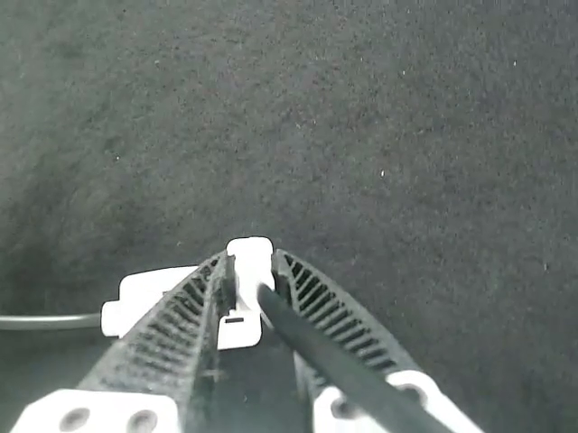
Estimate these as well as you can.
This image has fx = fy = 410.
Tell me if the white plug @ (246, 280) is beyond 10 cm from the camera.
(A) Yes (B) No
A
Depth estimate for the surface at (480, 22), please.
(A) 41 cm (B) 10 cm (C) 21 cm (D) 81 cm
C
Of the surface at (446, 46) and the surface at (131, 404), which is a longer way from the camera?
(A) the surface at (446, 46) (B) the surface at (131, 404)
A
